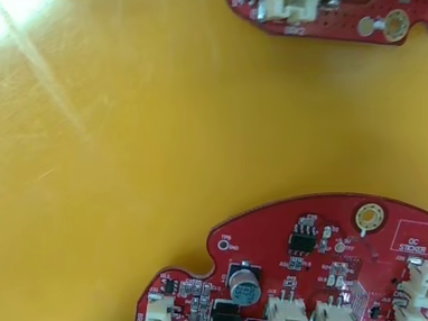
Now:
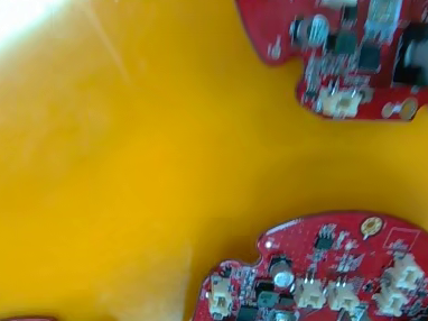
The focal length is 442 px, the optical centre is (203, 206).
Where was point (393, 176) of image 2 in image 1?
[381, 133]
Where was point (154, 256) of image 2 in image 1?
[47, 251]
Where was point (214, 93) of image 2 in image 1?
[114, 8]
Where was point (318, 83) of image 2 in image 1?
out of view
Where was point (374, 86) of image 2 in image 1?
out of view
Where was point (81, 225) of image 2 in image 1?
out of view
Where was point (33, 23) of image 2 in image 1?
out of view
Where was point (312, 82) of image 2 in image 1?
out of view
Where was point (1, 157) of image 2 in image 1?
out of view
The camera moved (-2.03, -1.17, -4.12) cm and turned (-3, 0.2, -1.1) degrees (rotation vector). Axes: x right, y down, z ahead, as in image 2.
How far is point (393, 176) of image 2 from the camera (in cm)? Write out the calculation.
In image 1: (381, 133)
Lens distortion: small
Corrected for the turn = (381, 133) rotated by (3, -0.2, 1.1) degrees = (383, 113)
Parallax in y = 113 − 176 = -63 px
Pixels from centre = 113 − 206 = -93 px
Depth = (focal length × move down − pixels from centre × move ahead) / parallax = (442 × (-1.17) − (-93) × (-4.12)) / (-63) = (-517.14 − 383.16) / (-63) = -900.3 / (-63) = 14.3 cm
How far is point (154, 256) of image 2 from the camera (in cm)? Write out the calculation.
In image 1: (47, 251)
Lens distortion: small
Corrected for the turn = (47, 251) rotated by (3, -0.2, 1.1) degrees = (45, 225)
Parallax in x = 45 − 154 = -109 px
Pixels from centre = 45 − 203 = -158 px
Depth = (focal length × move right − pixels from centre × move ahead) / parallax = (442 × (-2.03) − (-158) × (-4.12)) / (-109) = (-897.26 − 650.96) / (-109) = -1548.22 / (-109) = 14.2 cm
